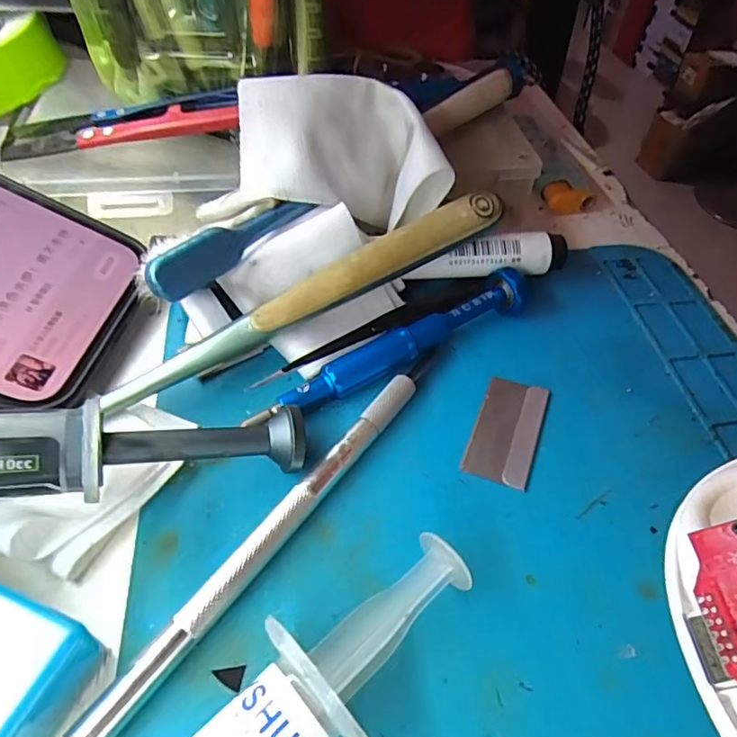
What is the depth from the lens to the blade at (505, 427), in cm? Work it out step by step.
Opposite edges: (523, 384), (491, 481)
Real size parallel to the image plane ≈ 3.1 cm
Size in the image = √((523 - 491)² + (481 - 384)²) = 102 px
Focal length ≈ 540 px
Distance = focal length · real size / size in the image = 540 · 3.1 / 102 = 16.4 cm
